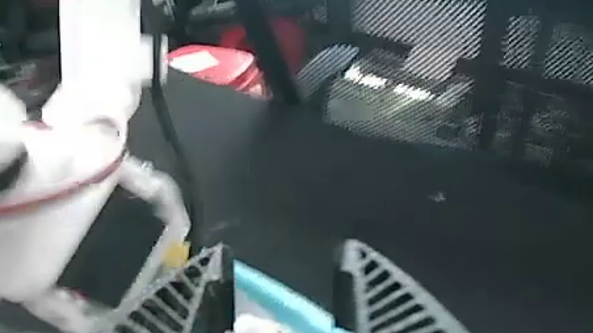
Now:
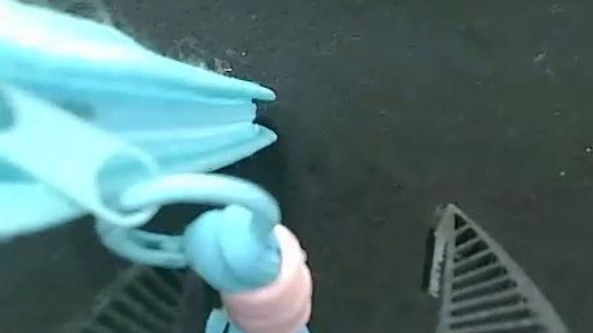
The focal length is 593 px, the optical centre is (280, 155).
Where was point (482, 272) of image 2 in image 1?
on the gripper
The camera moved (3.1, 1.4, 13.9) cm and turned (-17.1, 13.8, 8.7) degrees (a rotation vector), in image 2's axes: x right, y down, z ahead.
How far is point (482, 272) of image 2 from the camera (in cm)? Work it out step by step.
Match in image 1: it moves with the camera, so can't triangulate
Depth by eye ~ 10.8 cm
